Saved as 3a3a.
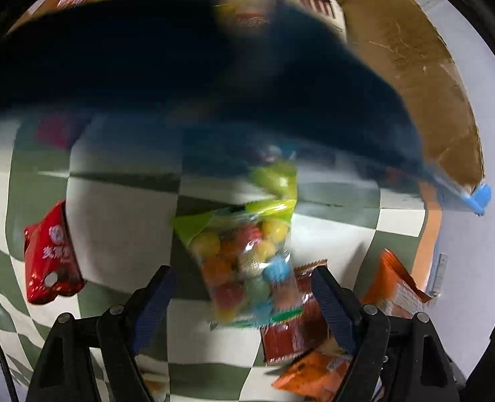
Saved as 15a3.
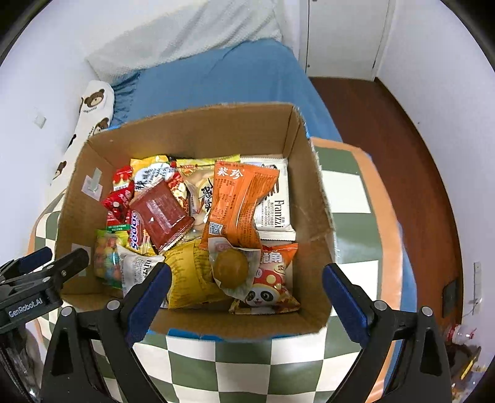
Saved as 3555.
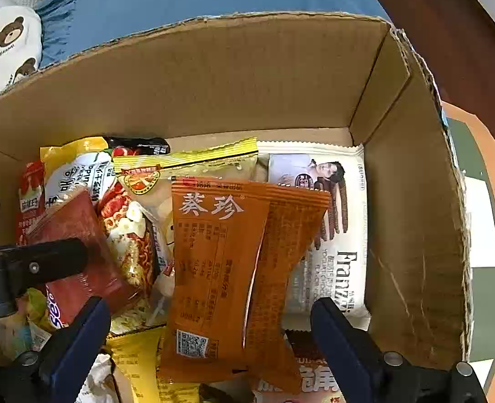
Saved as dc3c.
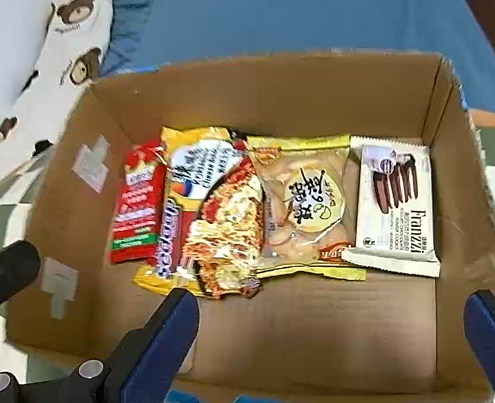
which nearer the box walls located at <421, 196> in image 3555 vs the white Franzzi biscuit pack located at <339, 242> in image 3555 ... The box walls
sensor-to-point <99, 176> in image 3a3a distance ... 4 in
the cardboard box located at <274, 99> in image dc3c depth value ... 12 in
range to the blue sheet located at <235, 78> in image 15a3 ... 32 in
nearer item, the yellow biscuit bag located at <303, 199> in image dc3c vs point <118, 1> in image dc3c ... The yellow biscuit bag located at <303, 199> in image dc3c
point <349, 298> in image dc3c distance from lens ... 11 in
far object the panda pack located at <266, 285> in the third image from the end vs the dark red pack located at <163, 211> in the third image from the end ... The dark red pack
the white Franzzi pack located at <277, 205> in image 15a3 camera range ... 10 in
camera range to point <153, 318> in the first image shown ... 3 in
